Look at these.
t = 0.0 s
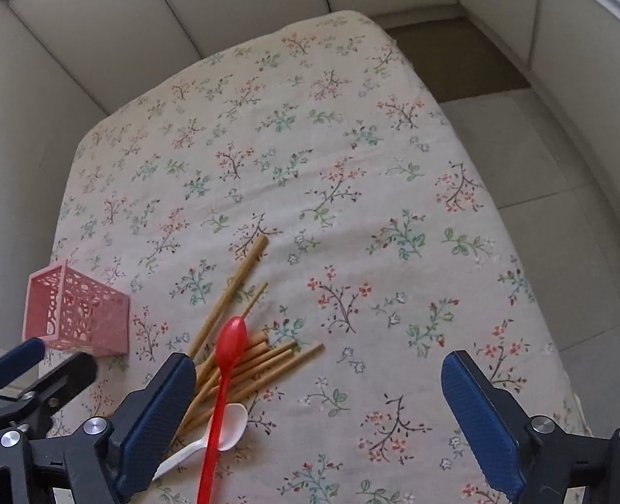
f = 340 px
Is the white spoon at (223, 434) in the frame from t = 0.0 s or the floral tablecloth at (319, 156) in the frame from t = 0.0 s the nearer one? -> white spoon
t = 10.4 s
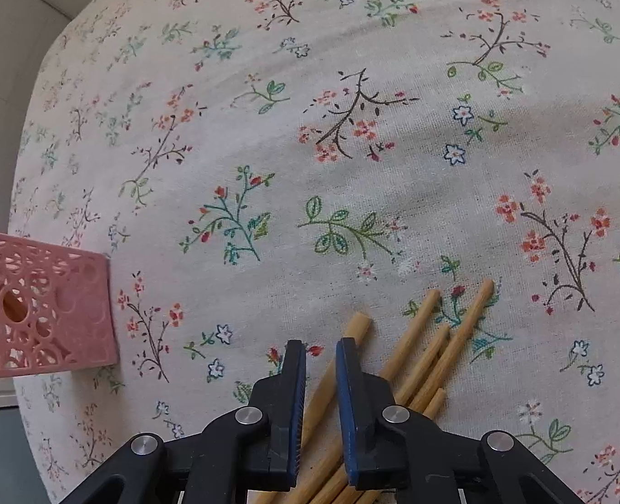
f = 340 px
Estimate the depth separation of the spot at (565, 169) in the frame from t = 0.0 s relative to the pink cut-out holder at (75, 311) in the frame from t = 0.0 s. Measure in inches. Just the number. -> 12.2
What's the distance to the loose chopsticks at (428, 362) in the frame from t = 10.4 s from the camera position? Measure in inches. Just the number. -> 4.5
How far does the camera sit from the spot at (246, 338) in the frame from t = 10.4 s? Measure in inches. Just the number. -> 5.6
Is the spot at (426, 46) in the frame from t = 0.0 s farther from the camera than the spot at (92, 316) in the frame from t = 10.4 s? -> Yes
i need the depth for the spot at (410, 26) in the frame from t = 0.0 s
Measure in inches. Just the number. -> 33.0
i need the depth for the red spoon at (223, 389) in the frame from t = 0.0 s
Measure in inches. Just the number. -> 10.0
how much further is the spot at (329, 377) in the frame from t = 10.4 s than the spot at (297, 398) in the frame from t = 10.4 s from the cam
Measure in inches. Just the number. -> 2.2
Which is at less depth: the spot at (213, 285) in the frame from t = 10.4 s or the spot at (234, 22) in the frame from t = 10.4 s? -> spot at (213, 285) in the frame from t = 10.4 s
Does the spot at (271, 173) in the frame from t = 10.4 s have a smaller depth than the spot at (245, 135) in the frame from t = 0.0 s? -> Yes
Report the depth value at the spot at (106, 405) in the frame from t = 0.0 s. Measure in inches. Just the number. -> 11.5
